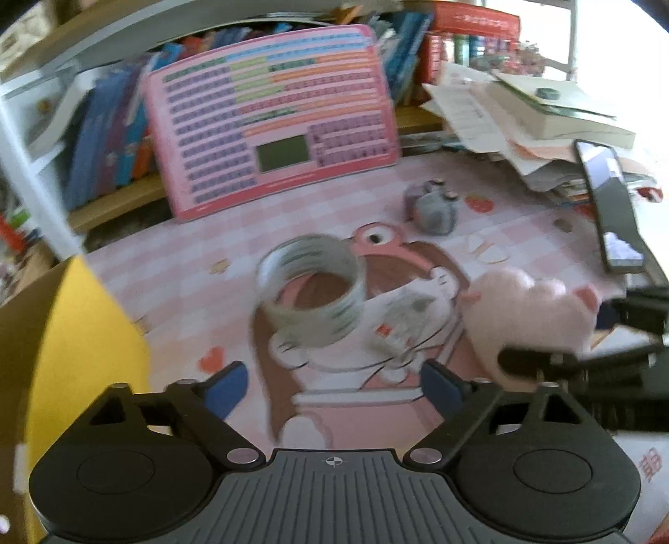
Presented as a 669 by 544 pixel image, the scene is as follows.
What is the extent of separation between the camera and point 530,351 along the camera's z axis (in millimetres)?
147

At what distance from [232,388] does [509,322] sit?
16.1 centimetres

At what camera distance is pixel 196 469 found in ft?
0.172

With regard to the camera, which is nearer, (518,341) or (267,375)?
(518,341)

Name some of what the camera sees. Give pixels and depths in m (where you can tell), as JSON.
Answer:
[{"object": "small clear packet", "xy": [402, 318]}, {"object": "pink chart board", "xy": [272, 117], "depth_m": 0.348}, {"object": "yellow cardboard box", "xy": [84, 335], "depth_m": 0.154}, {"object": "pink cartoon mat", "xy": [176, 285], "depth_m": 0.300}, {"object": "pink plush toy", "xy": [531, 310], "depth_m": 0.158}, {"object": "small grey toy", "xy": [431, 205], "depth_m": 0.288}]

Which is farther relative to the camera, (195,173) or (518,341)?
(195,173)

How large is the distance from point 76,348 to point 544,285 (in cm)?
29.1

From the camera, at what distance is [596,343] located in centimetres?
20.4

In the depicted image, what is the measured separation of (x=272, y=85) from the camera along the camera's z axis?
0.330 metres

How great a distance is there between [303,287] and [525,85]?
41.2 centimetres

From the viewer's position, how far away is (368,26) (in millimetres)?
318

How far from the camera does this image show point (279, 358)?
236 mm

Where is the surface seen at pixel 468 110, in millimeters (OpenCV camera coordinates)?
(178, -239, 344)

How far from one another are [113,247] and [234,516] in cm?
45.7

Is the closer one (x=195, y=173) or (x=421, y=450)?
(x=421, y=450)

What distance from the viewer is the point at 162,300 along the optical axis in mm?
289

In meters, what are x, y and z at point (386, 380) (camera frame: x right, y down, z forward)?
(0.037, 0.065, 0.216)

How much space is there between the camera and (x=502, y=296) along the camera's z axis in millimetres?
184
